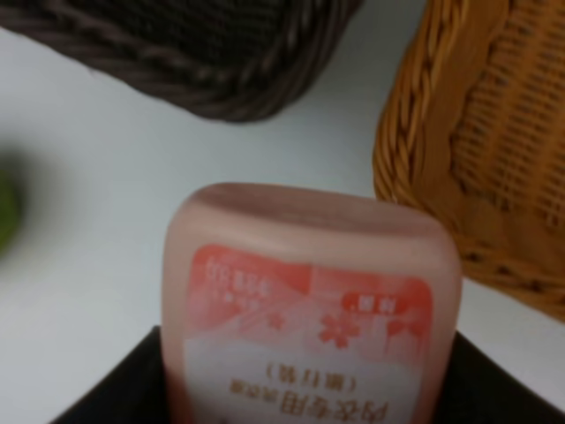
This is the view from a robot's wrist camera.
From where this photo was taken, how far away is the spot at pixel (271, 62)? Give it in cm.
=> 19.9
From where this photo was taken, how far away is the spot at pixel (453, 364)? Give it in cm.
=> 10.2
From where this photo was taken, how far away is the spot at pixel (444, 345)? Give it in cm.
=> 9.5
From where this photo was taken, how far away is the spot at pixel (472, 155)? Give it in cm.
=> 27.6
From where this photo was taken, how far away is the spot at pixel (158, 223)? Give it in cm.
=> 28.9
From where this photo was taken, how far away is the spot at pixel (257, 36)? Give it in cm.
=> 28.9
